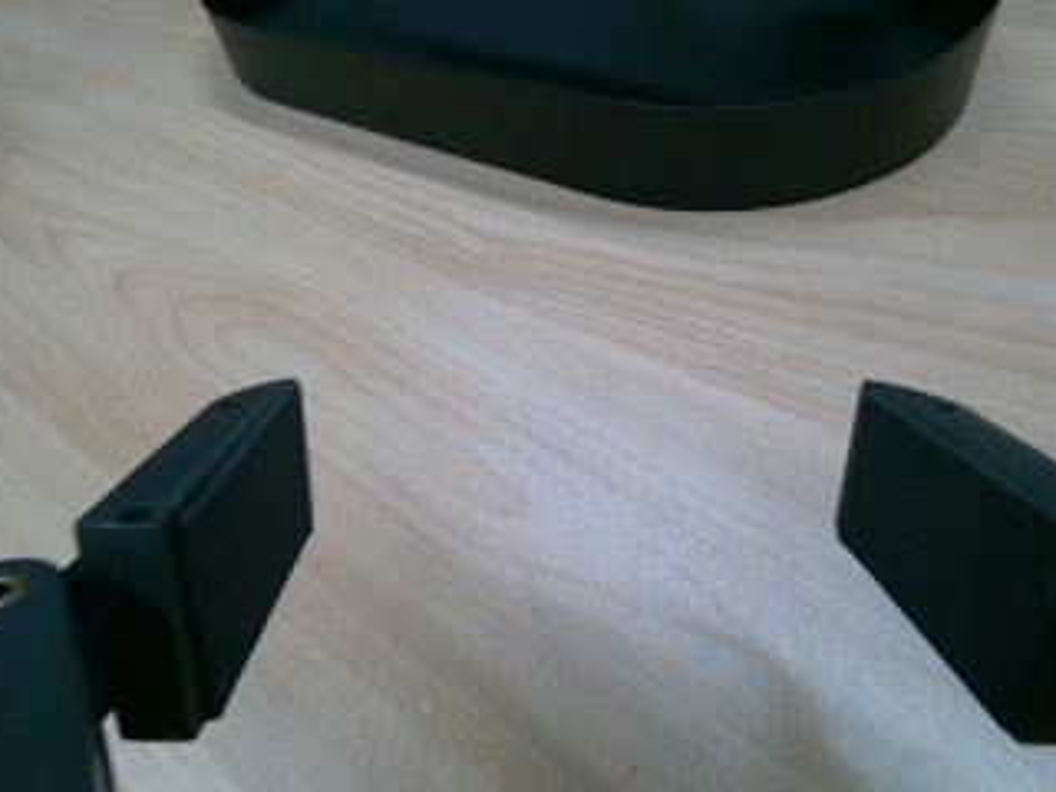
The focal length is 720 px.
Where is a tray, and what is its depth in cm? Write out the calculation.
Location: (598, 70)
Edge pixels: (295, 105), (961, 105)
Size in the image = 961 - 295 = 666 px
True size ≈ 21.5 cm
Distance = focal length * true size / size in the image = 720 * 21.5 / 666 = 23.2 cm
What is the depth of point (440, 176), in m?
0.23
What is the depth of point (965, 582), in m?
0.07
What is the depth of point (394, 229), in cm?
21.1
